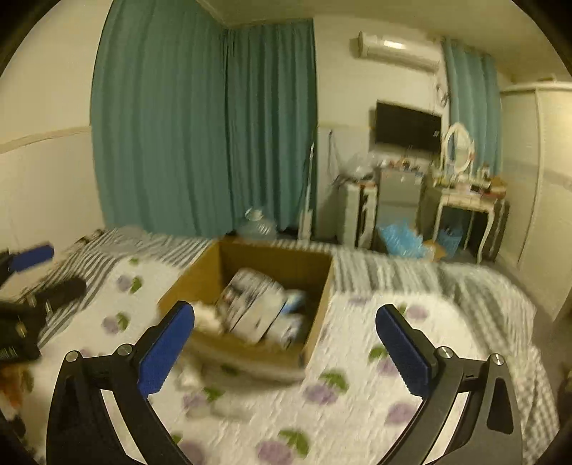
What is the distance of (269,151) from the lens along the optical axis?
2.065 metres

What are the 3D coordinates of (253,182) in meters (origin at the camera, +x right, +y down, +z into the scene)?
(-0.331, -0.593, 2.206)

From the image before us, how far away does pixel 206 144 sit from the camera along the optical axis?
164.4cm

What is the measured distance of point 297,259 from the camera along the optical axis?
0.371 meters

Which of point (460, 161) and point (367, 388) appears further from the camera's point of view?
point (460, 161)

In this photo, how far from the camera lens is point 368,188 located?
165.8 centimetres

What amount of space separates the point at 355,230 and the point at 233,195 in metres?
1.282

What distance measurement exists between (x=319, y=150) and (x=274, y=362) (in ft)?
6.751

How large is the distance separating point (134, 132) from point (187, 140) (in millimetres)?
533

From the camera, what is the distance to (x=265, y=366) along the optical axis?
0.791 ft

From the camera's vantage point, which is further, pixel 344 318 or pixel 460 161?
pixel 460 161

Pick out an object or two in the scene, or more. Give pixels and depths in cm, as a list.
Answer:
- rolled grey-and-white patterned cloth (250,304): 27.4 cm

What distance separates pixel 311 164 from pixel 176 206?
1319 millimetres

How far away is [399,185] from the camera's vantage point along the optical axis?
64.20 inches

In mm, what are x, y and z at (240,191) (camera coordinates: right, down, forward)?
(-477, -512, 2252)

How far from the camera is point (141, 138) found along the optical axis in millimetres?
938

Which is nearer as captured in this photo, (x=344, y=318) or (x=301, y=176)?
(x=344, y=318)

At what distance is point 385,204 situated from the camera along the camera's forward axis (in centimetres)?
171.1
